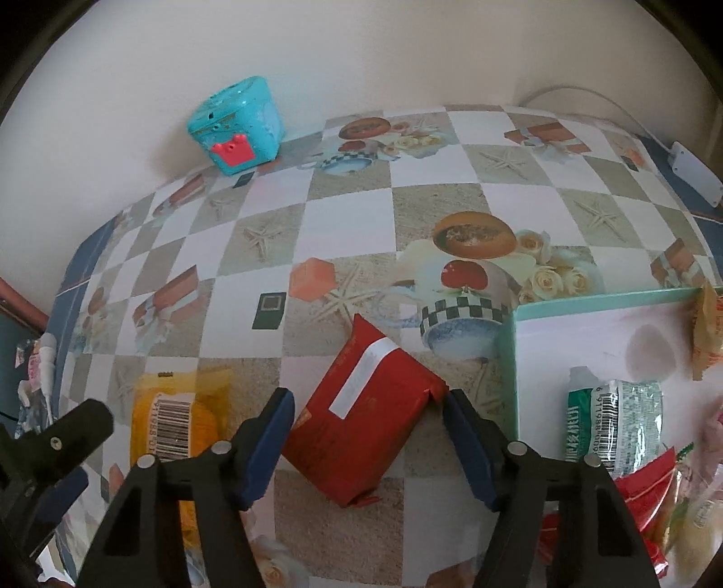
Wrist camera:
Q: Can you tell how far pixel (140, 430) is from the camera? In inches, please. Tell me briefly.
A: Estimated at 3.8 in.
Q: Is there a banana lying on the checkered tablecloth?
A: No, there isn't
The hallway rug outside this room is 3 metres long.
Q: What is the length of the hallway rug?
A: The hallway rug is 3 metres long.
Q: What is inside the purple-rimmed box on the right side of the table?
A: The box's rim is actually teal green, and it holds several wrapped packets.
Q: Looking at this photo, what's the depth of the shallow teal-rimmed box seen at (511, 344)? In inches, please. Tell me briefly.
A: Close to 3.9 in.
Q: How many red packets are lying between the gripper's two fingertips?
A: Just one
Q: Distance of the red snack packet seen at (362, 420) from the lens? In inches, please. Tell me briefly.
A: Approximately 4.2 in.
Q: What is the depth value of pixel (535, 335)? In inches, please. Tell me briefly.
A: Its depth is about 4.7 in.
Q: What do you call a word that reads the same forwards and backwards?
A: A palindrome
